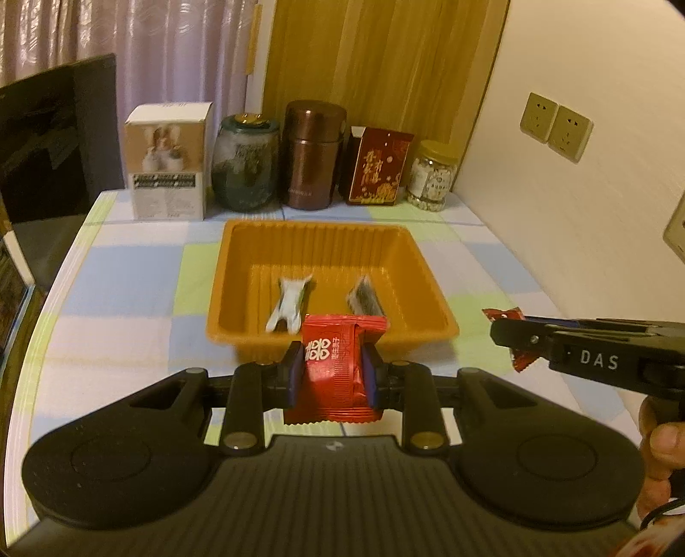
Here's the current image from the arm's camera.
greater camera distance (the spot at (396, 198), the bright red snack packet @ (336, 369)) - the spot at (396, 198)
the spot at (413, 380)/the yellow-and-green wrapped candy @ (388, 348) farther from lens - not in this picture
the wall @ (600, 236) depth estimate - 41.6 cm
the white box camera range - 43.7 cm
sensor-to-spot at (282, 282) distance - 42.1 cm
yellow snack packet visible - nope
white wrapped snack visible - yep
